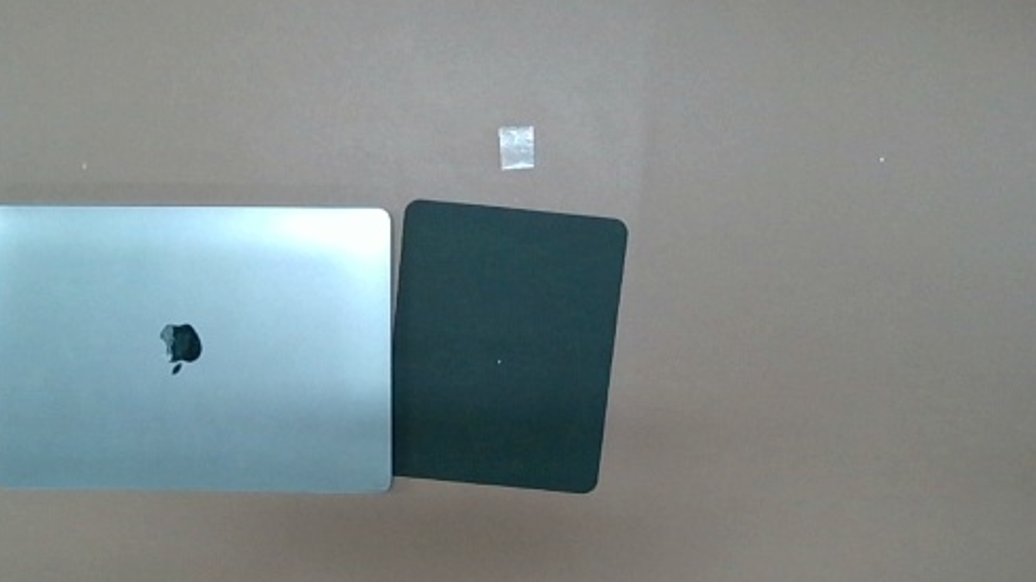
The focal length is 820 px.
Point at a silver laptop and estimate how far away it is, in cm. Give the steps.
Pixel: (190, 348)
Edges: (180, 489), (183, 208)
Size in the image = √((183 − 180)² + (489 − 208)²) = 281 px
Physical size ≈ 20.9 cm
Depth = focal length × physical size ÷ size in the image = 820 × 20.9 ÷ 281 = 61.0 cm
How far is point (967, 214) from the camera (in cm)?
59.5
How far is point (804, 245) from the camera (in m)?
0.599
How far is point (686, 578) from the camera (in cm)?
63.1
